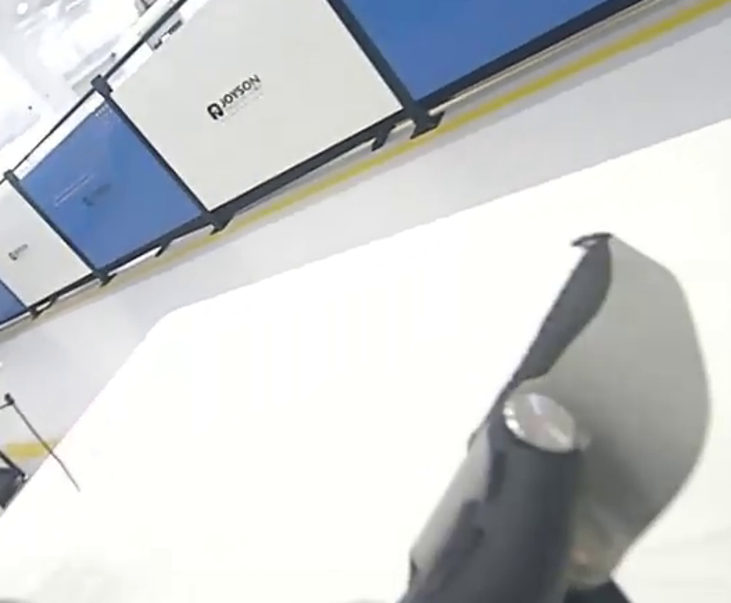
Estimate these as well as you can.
The point at (x=199, y=573) is how far from the camera?
roughly 1.4 ft

How far would I have to move to get from the point at (x=620, y=28) to the point at (x=291, y=45) in a straight line?
roughly 3.9 ft

How far does the camera sit from the point at (x=681, y=124)?
roughly 5.7 ft

Checking: how far is the point at (x=291, y=45) from my camera right now?
roughly 8.7 ft

Estimate the camera's range to the point at (x=42, y=423).
roughly 8.9 ft

Is the point at (x=537, y=6) less than 4 ft out from the lens?
no

Between the point at (x=681, y=124) and the point at (x=199, y=573), what's the distance?
roughly 5.6 ft

